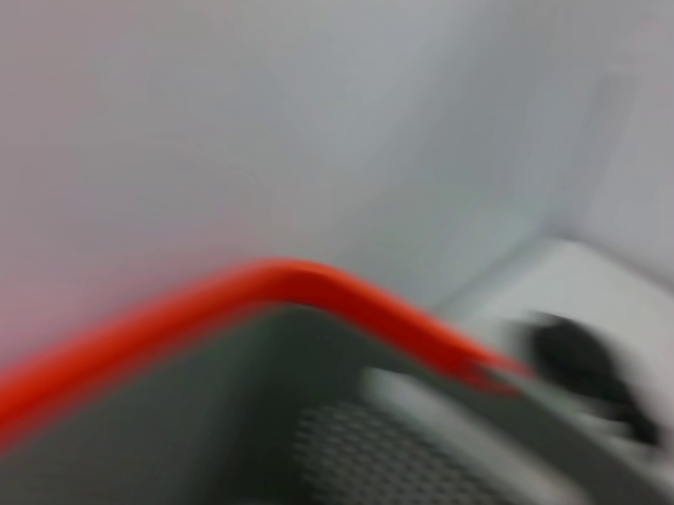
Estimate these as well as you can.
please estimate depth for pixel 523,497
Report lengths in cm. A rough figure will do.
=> Roughly 39 cm from the viewpoint.
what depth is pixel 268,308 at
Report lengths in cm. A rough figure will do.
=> 40 cm.
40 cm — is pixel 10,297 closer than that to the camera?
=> Yes.
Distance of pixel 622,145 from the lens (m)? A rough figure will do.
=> The depth is 0.86 m.
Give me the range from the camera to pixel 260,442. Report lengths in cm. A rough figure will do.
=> About 45 cm.
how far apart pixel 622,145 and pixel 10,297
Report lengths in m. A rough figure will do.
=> It's about 0.74 m.
